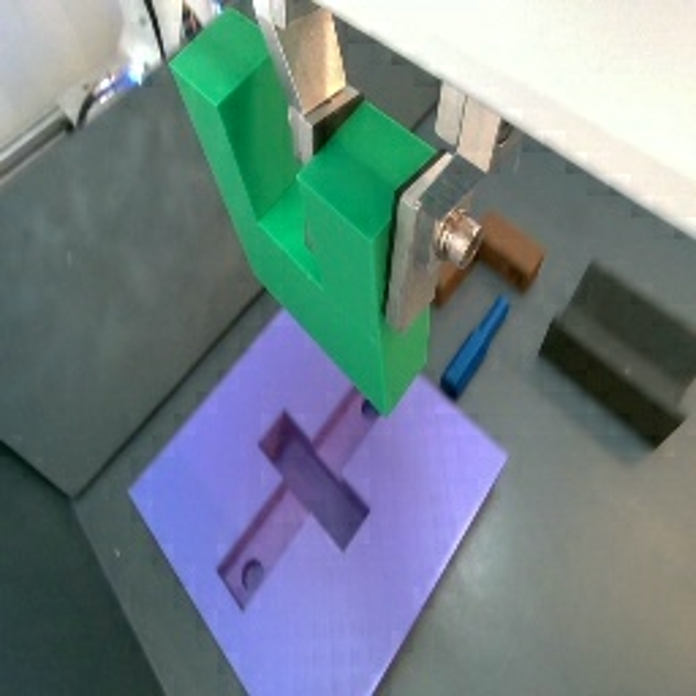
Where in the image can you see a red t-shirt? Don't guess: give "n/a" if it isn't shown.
n/a

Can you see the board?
yes

